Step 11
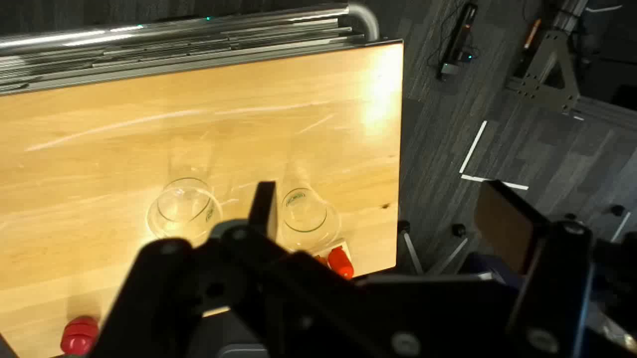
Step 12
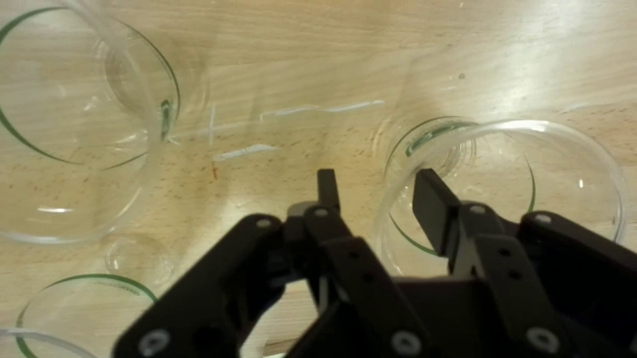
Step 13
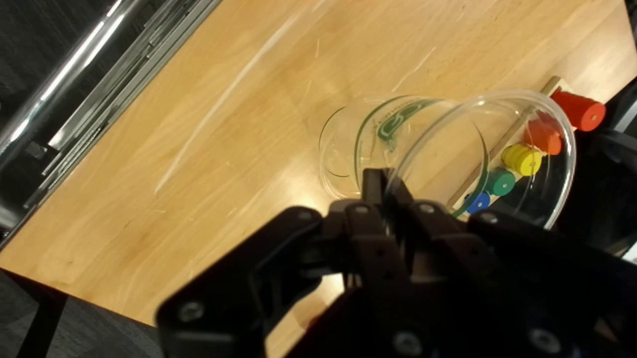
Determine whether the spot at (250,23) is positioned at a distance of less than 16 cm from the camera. No
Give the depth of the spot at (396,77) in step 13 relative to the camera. 40.5 cm
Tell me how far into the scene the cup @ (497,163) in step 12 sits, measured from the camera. 23.5 cm
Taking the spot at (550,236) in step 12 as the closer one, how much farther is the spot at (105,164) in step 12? 12.1 cm
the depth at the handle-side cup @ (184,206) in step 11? 57.5 cm
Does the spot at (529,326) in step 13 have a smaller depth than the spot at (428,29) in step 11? Yes
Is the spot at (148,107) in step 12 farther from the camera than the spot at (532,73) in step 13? No
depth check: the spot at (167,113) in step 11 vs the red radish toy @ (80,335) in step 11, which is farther The red radish toy @ (80,335) in step 11
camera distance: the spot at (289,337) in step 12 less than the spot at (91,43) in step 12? No
